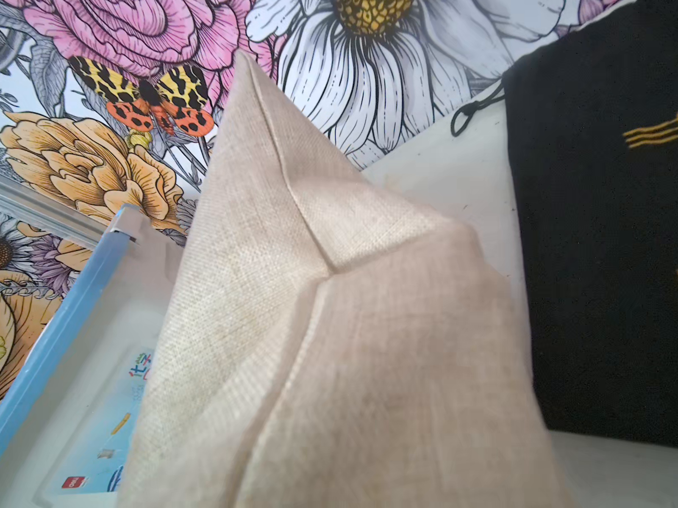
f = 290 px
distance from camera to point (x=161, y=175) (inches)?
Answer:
17
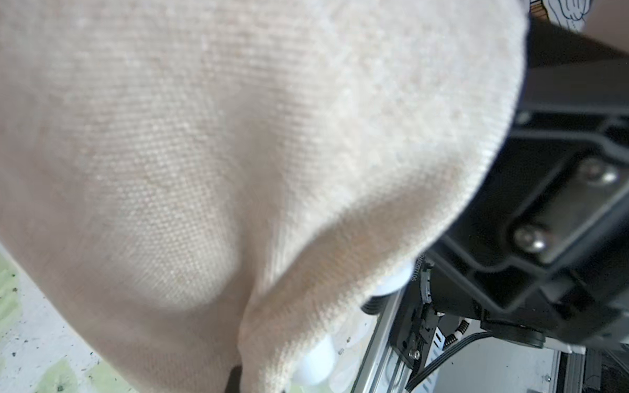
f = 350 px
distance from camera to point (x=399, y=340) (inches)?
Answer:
17
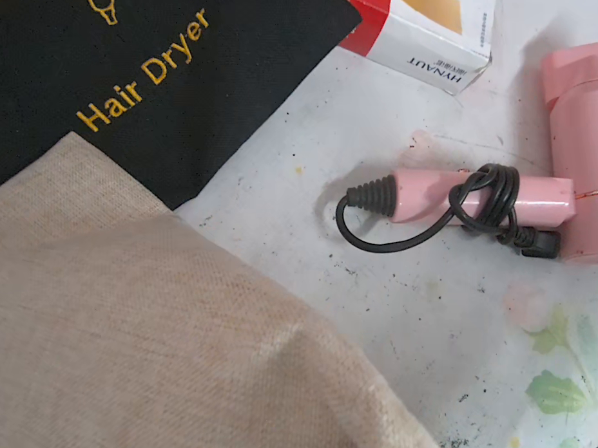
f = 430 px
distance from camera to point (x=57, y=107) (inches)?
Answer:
10
